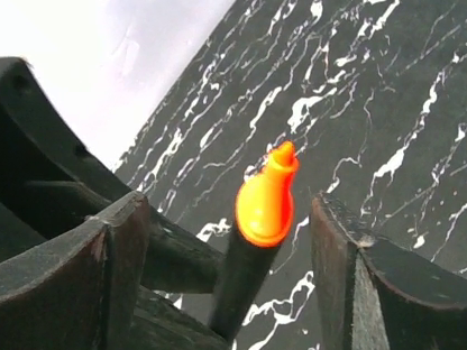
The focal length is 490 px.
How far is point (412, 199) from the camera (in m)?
0.341
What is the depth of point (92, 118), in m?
0.655
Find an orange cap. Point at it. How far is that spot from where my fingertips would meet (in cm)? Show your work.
Where the fingertips would meet: at (225, 204), depth ≈ 14.9 cm
Orange cap: at (265, 200), depth ≈ 13.5 cm
Ahead = object depth - fingertip depth = 13.5 - 14.9 = -1.4 cm
Right of the fingertips ≈ 1.2 cm
Down from the fingertips ≈ -0.3 cm
Straight-line distance = √(ahead² + right² + down²) = √((-1.4)² + 1.2² + (-0.3)²) = 1.9 cm
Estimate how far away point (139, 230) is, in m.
0.141
